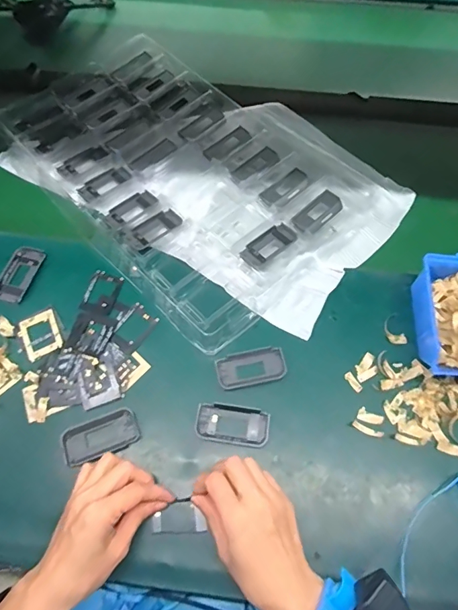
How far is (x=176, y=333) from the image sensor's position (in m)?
0.503

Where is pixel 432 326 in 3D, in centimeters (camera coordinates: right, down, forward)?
(21.9, 2.3, 45.7)

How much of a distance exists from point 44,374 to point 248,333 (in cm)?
23.2

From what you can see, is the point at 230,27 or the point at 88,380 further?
the point at 230,27

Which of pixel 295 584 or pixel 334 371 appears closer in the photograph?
pixel 295 584

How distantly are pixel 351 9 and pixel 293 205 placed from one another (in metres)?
0.562

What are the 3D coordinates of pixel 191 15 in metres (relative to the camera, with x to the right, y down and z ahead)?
(-0.076, -0.589, 0.844)

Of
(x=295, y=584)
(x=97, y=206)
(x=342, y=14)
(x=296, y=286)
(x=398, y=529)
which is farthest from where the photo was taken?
(x=342, y=14)

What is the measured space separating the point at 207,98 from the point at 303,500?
1.906ft

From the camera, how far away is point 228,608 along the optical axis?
0.508 meters

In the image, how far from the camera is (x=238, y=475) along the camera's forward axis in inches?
15.56

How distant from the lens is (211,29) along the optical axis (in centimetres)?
84.2

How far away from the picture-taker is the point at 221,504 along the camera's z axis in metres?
0.379

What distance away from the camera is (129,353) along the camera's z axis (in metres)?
0.496

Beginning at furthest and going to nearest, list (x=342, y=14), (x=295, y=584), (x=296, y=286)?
1. (x=342, y=14)
2. (x=296, y=286)
3. (x=295, y=584)

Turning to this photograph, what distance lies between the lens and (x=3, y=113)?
2.143 feet

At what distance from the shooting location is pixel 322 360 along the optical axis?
0.486 metres

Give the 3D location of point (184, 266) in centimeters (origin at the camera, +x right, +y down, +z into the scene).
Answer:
(-5.6, -4.9, 54.3)

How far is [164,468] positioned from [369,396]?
0.747 feet

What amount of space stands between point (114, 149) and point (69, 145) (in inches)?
2.71

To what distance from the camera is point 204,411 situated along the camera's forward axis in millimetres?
462

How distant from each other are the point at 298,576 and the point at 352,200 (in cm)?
43.8

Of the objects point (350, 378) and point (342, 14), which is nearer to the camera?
point (350, 378)
